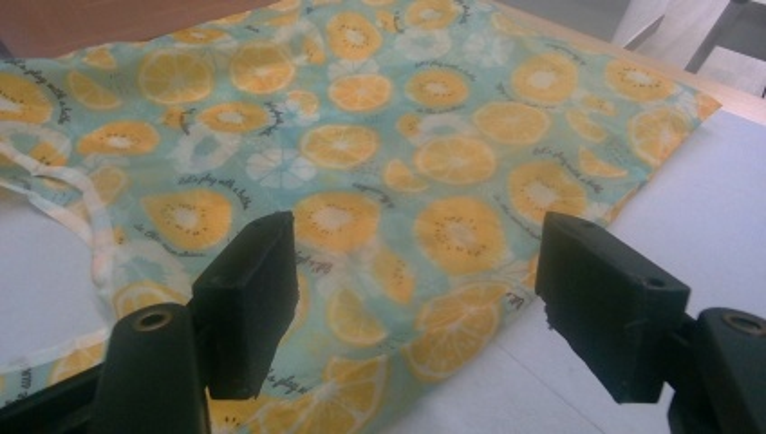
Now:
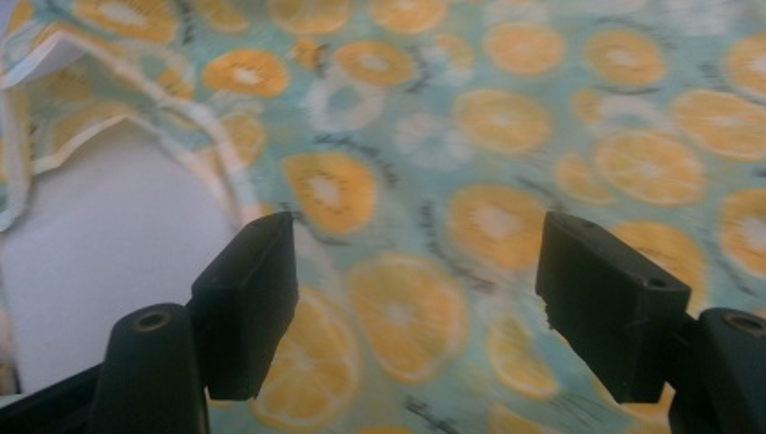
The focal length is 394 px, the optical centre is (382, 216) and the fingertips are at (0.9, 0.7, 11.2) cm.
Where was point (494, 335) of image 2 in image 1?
[332, 305]
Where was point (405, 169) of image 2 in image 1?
[256, 191]
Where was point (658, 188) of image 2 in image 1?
[463, 173]
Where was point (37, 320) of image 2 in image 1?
out of view
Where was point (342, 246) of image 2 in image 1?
[198, 257]
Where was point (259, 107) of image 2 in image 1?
[126, 162]
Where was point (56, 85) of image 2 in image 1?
out of view
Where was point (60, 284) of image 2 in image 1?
out of view
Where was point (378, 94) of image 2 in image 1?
[234, 139]
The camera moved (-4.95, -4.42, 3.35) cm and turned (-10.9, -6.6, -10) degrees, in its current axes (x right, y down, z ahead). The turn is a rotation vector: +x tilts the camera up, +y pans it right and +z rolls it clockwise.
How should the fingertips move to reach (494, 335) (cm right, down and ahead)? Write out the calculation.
Match in image 1: (332, 305)
Lens distortion: small
With the camera's turn undone = (332, 305) rotated by (10.9, 6.6, 10) degrees = (370, 223)
Disparity in x = 370 − 494 = -124 px
Pixels from centre = 370 − 382 = -12 px
Depth = (focal length × move right − pixels from centre × move ahead) ÷ disparity = (394 × (-4.95) − (-12) × 3.35) ÷ (-124) = (-1950.3 − (-40.2)) ÷ (-124) = -1910.1 ÷ (-124) = 15.4 cm
Right of the camera = (x − centre x) × depth ÷ focal length = (494 − 382) × 15.4 ÷ 394 = 4.4 cm
Down from the camera = (y − centre y) × depth ÷ focal length = (335 − 216) × 15.4 ÷ 394 = 4.7 cm
From the fingertips = (right, down, depth) − fingertips = (4.4, 4.7, 15.4) − (0.9, 0.7, 11.2) = (3.5, 4.0, 4.2) cm
Would closing now pinch that exact spot? no
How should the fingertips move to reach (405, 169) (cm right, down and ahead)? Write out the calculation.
Match in image 1: (256, 191)
Lens distortion: small
With the camera's turn undone = (256, 191) rotated by (10.9, 6.6, 10) degrees = (314, 98)
Disparity in x = 314 − 405 = -91 px
Pixels from centre = 314 − 382 = -68 px
Depth = (focal length × move right − pixels from centre × move ahead) ÷ disparity = (394 × (-4.95) − (-68) × 3.35) ÷ (-91) = (-1950.3 − (-227.8)) ÷ (-91) = -1722.5 ÷ (-91) = 18.9 cm
Right of the camera = (x − centre x) × depth ÷ focal length = (405 − 382) × 18.9 ÷ 394 = 1.1 cm
Down from the camera = (y − centre y) × depth ÷ focal length = (169 − 216) × 18.9 ÷ 394 = -2.3 cm
From the fingertips = (right, down, depth) − fingertips = (1.1, -2.3, 18.9) − (0.9, 0.7, 11.2) = (0.2, -3.0, 7.7) cm
Would closing now pinch that exact spot? no
